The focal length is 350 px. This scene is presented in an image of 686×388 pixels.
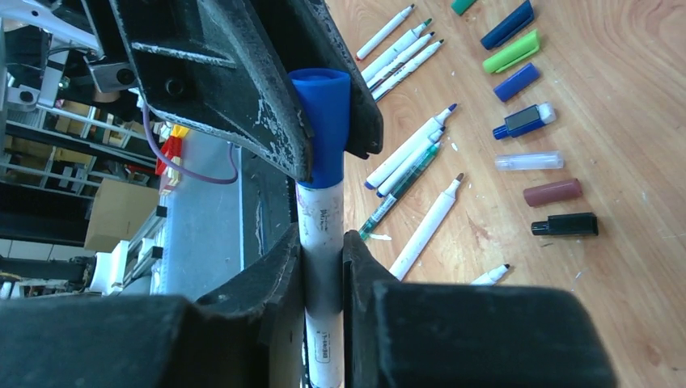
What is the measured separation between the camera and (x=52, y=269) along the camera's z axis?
97.7 centimetres

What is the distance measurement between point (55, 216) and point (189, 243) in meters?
4.646

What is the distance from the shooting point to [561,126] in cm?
22.9

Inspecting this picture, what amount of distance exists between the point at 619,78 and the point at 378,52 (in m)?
0.239

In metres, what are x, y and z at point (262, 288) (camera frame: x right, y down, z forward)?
(-0.018, 0.023, 0.082)

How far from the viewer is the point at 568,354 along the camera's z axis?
3.1 cm

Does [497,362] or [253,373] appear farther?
[253,373]

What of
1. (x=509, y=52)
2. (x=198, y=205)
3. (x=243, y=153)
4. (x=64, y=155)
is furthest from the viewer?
(x=64, y=155)

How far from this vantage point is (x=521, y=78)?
249 millimetres

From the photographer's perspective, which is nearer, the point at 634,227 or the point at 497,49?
the point at 634,227

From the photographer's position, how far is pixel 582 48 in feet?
0.757

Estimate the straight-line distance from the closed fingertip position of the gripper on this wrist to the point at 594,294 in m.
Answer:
0.163

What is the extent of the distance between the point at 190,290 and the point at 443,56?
1.892 ft

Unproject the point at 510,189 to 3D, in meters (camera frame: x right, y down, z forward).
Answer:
(0.121, -0.002, 0.245)

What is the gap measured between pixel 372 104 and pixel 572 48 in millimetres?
220

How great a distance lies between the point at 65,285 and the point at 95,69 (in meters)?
1.141

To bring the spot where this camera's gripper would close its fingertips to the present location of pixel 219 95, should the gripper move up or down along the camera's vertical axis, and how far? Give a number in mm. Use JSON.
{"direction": "up", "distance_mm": 49}

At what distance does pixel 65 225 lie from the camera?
4108mm

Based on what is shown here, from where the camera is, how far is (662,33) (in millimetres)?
200

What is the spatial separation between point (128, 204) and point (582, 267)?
146.57 inches

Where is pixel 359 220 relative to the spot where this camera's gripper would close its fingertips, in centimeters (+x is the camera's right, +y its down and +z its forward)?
(2.6, 1.1, 20.3)

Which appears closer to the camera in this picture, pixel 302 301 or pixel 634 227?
pixel 302 301

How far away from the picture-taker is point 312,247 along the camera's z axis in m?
0.113

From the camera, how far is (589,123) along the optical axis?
8.54 inches

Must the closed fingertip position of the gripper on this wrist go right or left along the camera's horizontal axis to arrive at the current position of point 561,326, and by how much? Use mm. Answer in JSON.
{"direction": "right", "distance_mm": 27}

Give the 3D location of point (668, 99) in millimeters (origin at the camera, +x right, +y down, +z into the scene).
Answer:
(183, -51, 191)

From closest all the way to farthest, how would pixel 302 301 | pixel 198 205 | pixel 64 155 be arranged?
1. pixel 302 301
2. pixel 198 205
3. pixel 64 155
